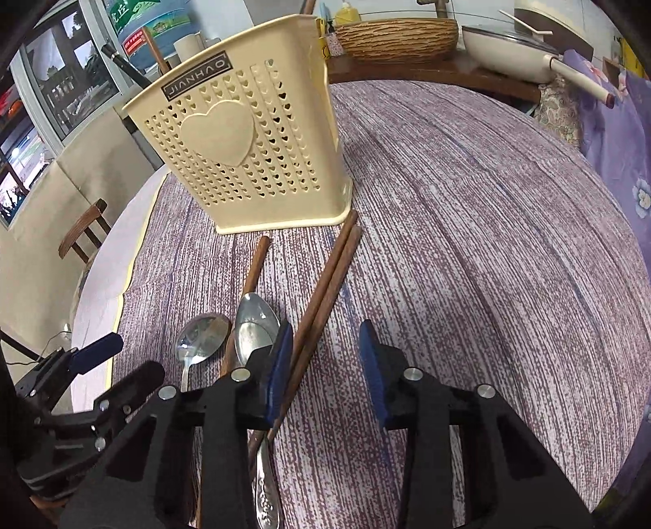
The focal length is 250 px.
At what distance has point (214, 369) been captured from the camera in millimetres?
152

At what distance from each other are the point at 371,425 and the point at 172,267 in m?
0.229

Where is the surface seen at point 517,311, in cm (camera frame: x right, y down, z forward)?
(12.2, 3.0, 12.2)

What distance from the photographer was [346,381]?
0.130m

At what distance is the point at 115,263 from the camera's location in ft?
0.891

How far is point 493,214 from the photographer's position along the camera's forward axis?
6.55 inches

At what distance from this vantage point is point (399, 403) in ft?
0.224

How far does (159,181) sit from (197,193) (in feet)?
0.937

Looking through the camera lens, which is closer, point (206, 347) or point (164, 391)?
point (164, 391)

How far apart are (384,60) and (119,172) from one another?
99.0 centimetres

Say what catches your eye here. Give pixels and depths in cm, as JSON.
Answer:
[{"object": "perforated cream plastic holder", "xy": [244, 134], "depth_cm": 13.7}, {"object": "chopsticks", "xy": [325, 289], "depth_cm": 16.5}]

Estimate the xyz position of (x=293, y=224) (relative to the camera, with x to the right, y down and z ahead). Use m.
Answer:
(-0.026, -0.032, 0.206)

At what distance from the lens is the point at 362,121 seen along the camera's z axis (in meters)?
0.300

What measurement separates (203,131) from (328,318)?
148mm

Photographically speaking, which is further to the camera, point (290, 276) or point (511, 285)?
point (290, 276)

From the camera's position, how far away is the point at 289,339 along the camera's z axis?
11.0cm

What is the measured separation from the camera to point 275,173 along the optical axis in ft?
0.541

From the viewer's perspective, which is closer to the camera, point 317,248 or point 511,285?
point 511,285
